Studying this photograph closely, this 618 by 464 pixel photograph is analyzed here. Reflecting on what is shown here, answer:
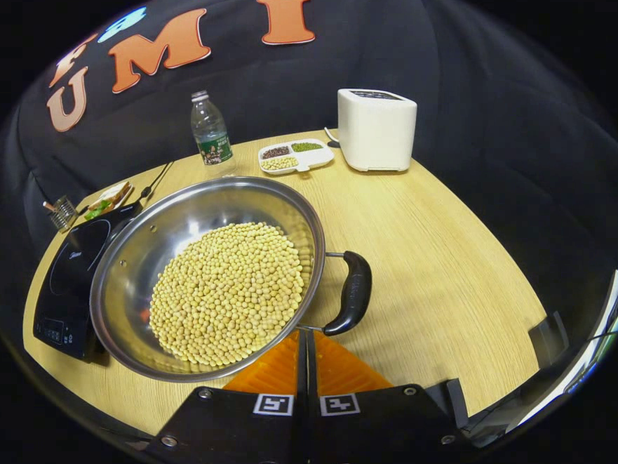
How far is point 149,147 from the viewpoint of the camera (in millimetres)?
560

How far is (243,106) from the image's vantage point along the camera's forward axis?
0.572 meters

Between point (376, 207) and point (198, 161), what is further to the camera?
point (198, 161)

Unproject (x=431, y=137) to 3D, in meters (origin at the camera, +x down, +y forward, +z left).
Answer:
(-0.400, 0.678, -0.458)

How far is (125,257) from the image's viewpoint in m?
0.218

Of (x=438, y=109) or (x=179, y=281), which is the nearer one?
(x=179, y=281)

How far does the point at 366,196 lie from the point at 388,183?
0.203ft

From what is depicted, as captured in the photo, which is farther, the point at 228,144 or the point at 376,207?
the point at 228,144

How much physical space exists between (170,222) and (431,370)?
14.26 inches

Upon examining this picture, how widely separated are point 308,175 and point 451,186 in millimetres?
625

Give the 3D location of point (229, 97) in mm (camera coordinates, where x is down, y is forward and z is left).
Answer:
(-469, 540, 238)

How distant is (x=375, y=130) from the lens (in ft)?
1.052

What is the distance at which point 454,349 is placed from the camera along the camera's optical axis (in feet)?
0.487

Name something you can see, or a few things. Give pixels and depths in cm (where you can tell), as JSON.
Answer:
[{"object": "pot", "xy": [208, 278], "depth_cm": 23.1}, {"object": "induction cooktop", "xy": [71, 274]}, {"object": "white appliance", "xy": [377, 128], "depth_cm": 31.7}, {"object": "wooden table", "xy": [450, 274], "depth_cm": 21.4}]

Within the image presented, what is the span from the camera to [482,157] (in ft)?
1.753

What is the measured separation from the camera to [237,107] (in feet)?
1.872

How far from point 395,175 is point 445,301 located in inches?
10.66

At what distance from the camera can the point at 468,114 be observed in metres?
0.490
